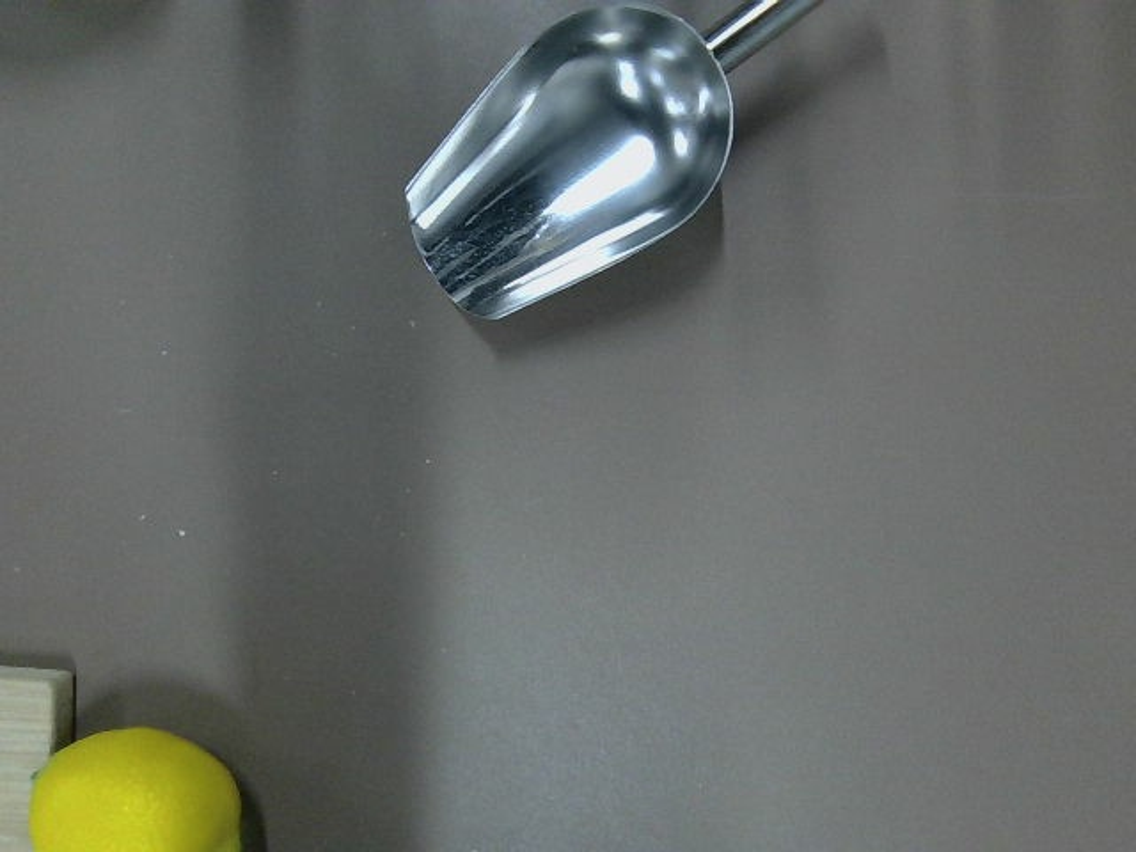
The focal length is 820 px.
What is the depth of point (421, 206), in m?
0.35
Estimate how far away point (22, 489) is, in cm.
38.0
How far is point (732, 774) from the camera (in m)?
0.37
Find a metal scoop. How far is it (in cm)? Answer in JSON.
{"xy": [593, 146], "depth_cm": 34.3}
